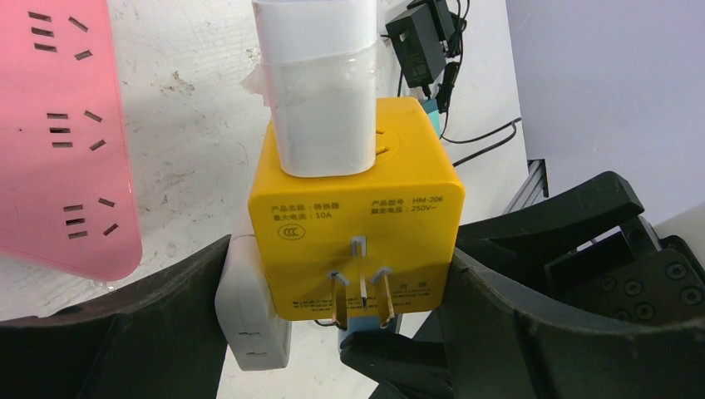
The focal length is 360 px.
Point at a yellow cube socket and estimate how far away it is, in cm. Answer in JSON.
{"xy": [356, 232], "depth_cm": 10.1}
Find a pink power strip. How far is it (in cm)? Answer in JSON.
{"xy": [69, 228], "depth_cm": 16.4}
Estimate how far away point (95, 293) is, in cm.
20.2
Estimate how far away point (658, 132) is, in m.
0.614
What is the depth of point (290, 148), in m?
0.088
